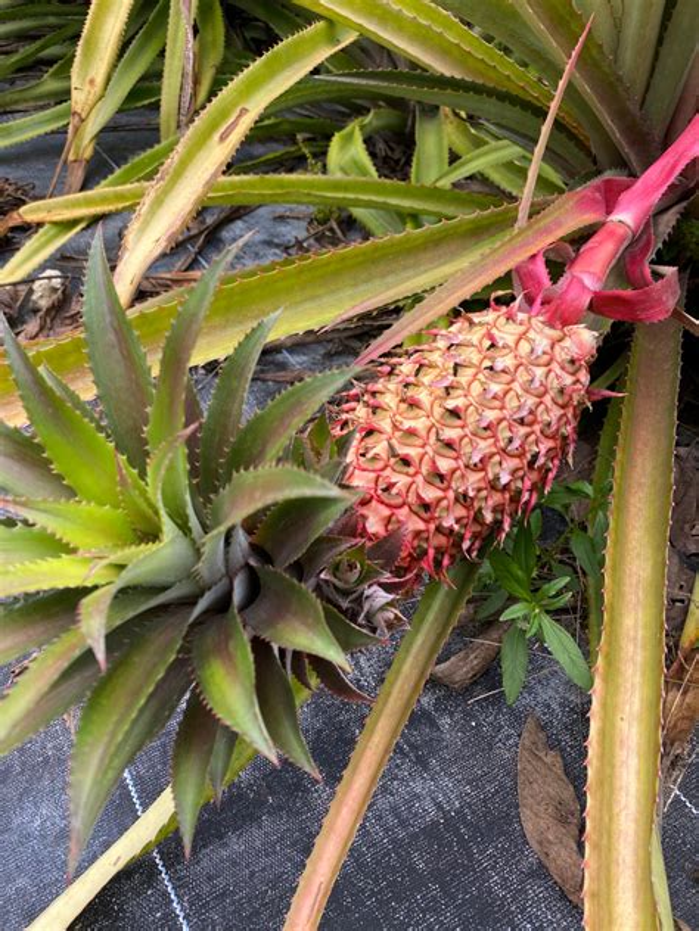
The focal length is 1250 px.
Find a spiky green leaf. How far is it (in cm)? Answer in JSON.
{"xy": [117, 719], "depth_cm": 52.7}
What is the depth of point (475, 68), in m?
0.806
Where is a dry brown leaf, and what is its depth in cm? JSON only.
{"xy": [549, 809], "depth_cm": 71.2}
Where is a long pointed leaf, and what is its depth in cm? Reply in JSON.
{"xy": [216, 149], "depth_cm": 77.0}
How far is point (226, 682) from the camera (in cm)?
53.1
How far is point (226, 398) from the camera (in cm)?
59.1
